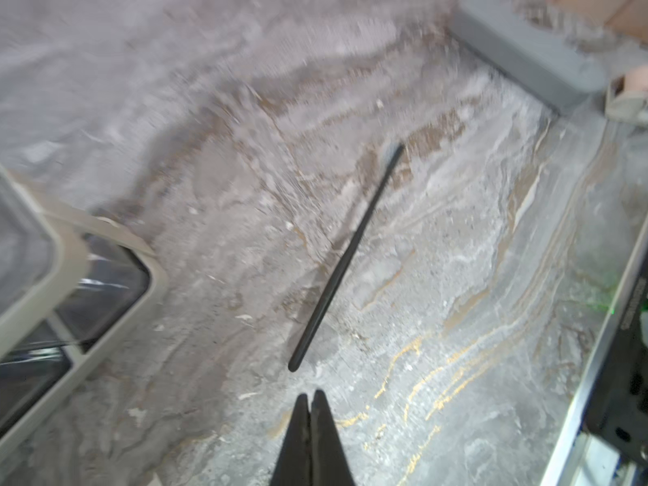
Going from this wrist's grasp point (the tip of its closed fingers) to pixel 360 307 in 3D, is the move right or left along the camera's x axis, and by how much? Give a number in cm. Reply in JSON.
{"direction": "right", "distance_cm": 3.3}

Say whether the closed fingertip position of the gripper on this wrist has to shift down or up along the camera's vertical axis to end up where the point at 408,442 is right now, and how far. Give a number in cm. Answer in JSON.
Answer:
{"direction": "down", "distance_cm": 8.2}

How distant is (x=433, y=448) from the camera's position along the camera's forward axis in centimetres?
19.6

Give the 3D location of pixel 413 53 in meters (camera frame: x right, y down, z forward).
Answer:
(0.087, -0.175, 0.276)

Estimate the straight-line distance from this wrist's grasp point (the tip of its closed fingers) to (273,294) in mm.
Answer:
128

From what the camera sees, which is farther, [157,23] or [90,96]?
[157,23]

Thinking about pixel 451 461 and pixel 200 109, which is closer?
pixel 451 461

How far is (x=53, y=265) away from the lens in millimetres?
119

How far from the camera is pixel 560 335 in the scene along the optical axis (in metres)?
0.218

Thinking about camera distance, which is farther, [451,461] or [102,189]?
[102,189]

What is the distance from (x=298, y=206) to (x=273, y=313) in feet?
0.283

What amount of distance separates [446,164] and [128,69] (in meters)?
0.313

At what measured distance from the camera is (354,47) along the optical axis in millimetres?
275

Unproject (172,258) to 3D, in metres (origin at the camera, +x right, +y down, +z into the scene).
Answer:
(-0.126, 0.012, 0.219)

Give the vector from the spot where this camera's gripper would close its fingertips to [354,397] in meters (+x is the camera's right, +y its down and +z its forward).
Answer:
(0.026, 0.055, 0.107)

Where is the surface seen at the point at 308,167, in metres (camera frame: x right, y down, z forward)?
(-0.015, -0.063, 0.243)

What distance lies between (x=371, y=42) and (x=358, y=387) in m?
0.298

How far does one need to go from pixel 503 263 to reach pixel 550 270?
0.124 ft

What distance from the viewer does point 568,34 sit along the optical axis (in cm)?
29.1

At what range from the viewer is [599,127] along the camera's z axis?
26.3 cm

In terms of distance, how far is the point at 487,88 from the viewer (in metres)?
0.269

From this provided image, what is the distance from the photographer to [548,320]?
0.220 metres

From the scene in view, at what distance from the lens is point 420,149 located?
25.1cm

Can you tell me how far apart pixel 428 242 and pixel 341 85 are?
161 mm

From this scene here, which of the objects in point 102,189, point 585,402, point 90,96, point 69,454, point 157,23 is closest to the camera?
point 69,454

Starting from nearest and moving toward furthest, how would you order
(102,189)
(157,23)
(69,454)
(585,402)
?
(69,454), (585,402), (102,189), (157,23)

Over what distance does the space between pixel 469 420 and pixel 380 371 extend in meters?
0.070
